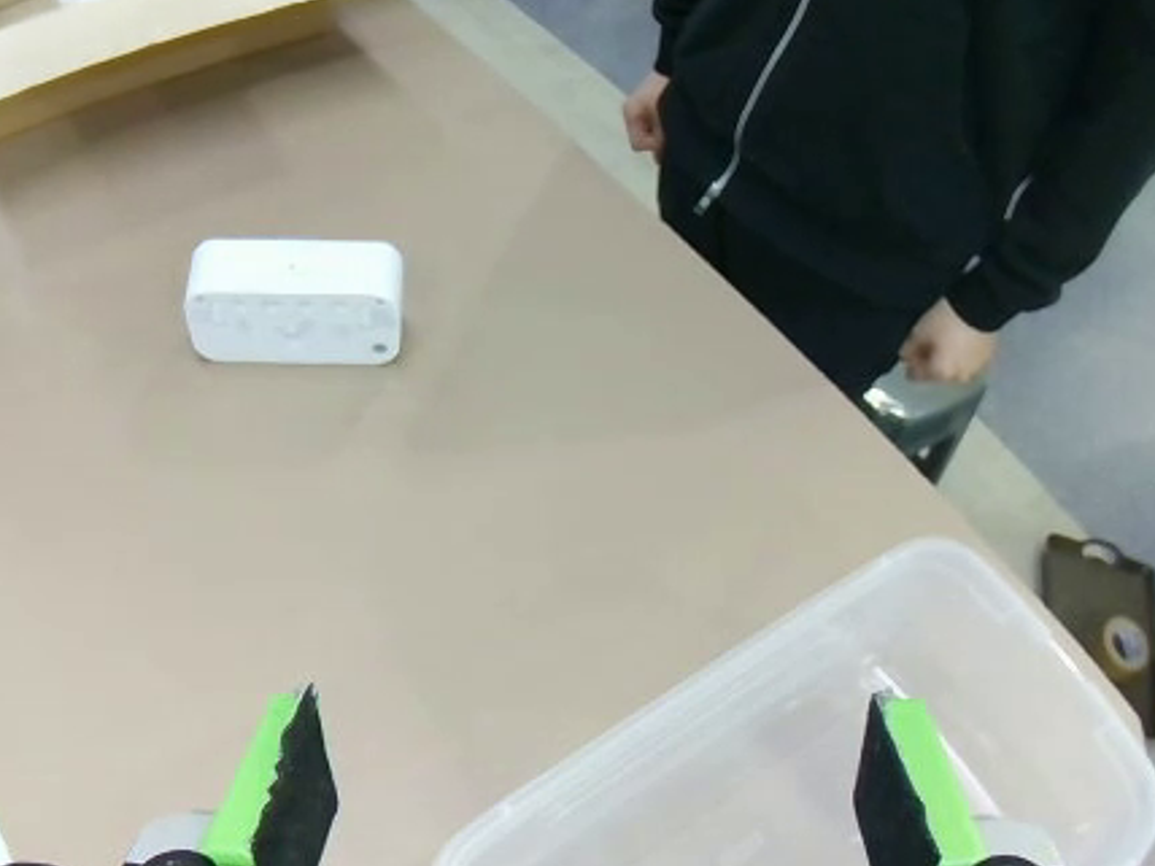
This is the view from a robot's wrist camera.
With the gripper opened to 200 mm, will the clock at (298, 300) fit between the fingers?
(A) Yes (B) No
A
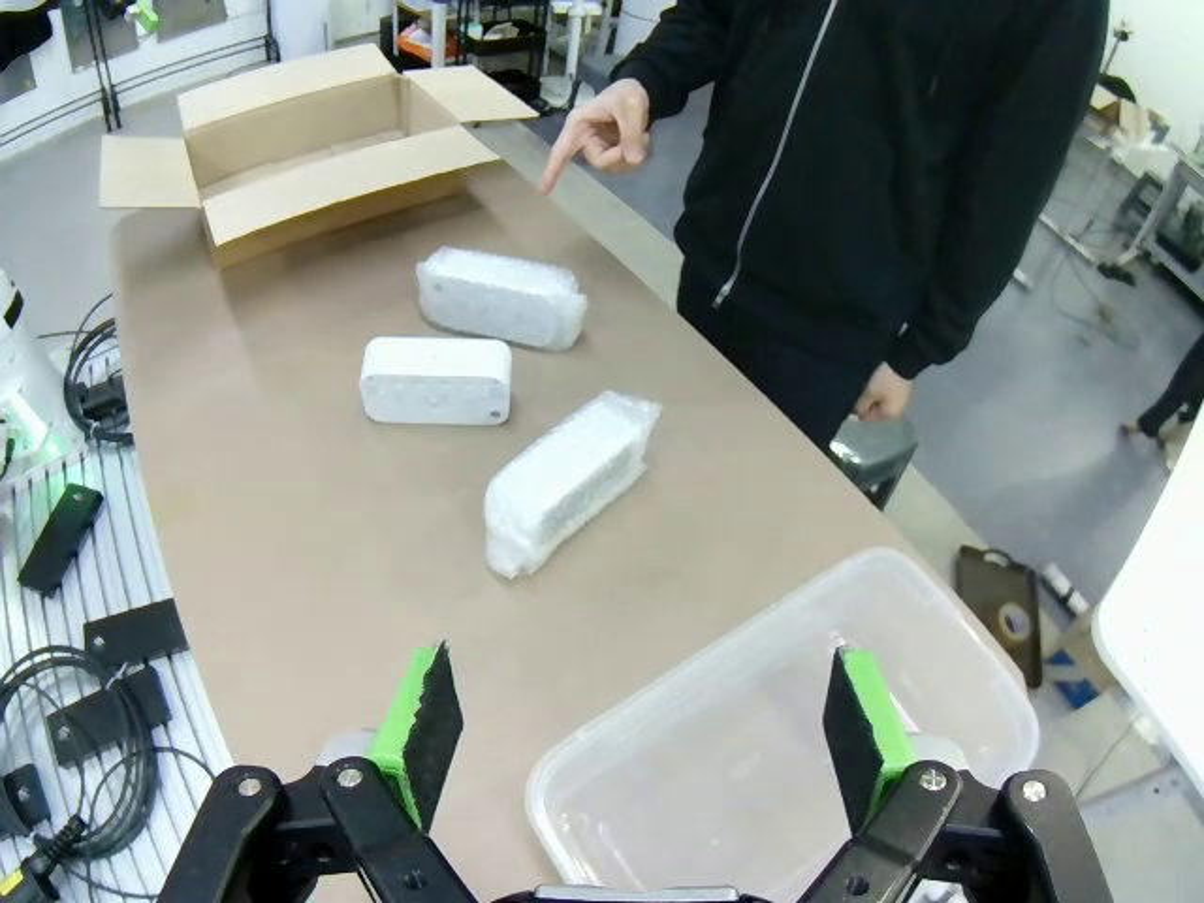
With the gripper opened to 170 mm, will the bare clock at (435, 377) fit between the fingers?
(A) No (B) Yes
B
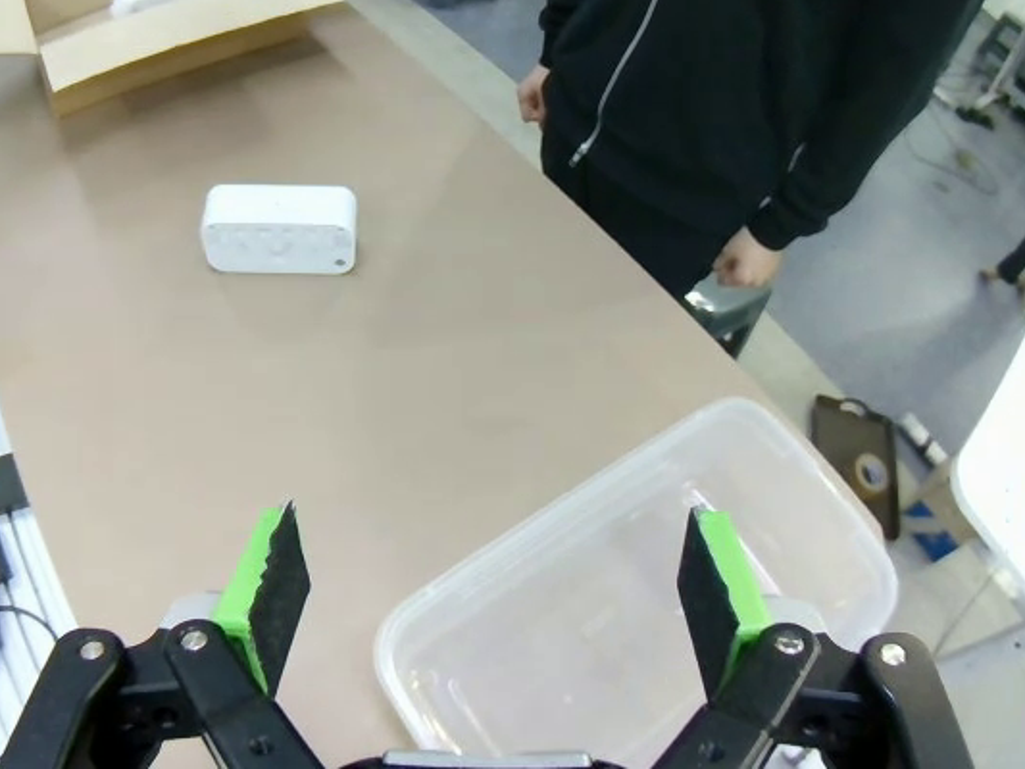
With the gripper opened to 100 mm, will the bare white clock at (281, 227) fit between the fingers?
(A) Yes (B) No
A
